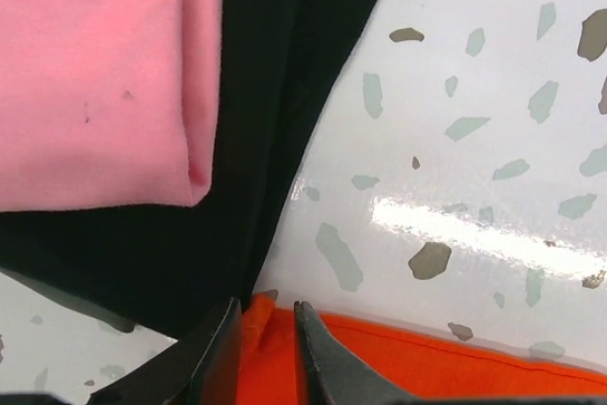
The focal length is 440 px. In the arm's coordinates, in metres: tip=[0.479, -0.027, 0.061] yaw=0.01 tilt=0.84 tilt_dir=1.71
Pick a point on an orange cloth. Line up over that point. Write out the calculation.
Orange cloth: pixel (430, 367)
Going straight down, the gripper lands at: (284, 291)
Error right in the picture: about 0.064 m
Error up in the picture: about -0.031 m
Picture right, in the arm's axes = (cos(yaw), sin(yaw)) = (cos(0.01), sin(0.01)) = (1.000, 0.010)
Picture up, in the arm's axes = (-sin(yaw), cos(yaw)) = (-0.010, 1.000)
Move = error right * picture right + error up * picture up = 0.064 * (1.000, 0.010) + (-0.031) * (-0.010, 1.000) = (0.064, -0.030) m
Goal = tip + move = (0.479, -0.027) + (0.064, -0.030) = (0.543, -0.057) m
Length of the move = sqrt(0.064^2 + (-0.030)^2) = 0.071 m
Lined up already (within 0.02 m)? 0.071 >= 0.02, so no
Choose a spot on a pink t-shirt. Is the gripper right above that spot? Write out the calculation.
Pink t-shirt: pixel (74, 77)
Going straight down, the gripper lands at: (284, 291)
Error right in the picture: about -0.054 m
Error up in the picture: about 0.074 m
Picture right, in the arm's axes = (cos(yaw), sin(yaw)) = (cos(0.01), sin(0.01)) = (1.000, 0.010)
Picture up, in the arm's axes = (-sin(yaw), cos(yaw)) = (-0.010, 1.000)
Move = error right * picture right + error up * picture up = -0.054 * (1.000, 0.010) + 0.074 * (-0.010, 1.000) = (-0.055, 0.073) m
Goal = tip + move = (0.479, -0.027) + (-0.055, 0.073) = (0.424, 0.046) m
Length of the move = sqrt((-0.055)^2 + 0.073^2) = 0.091 m
Lined up (within 0.02 m)? 0.091 >= 0.02, so no
